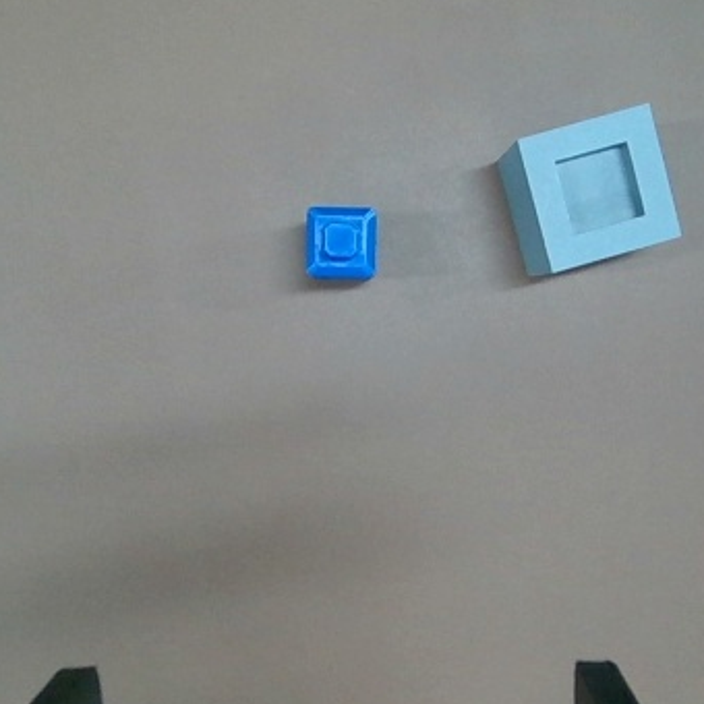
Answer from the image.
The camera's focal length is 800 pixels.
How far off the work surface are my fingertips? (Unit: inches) 17.9 inches.
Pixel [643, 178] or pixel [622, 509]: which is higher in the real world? Pixel [643, 178].
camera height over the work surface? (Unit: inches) 23.8 inches.
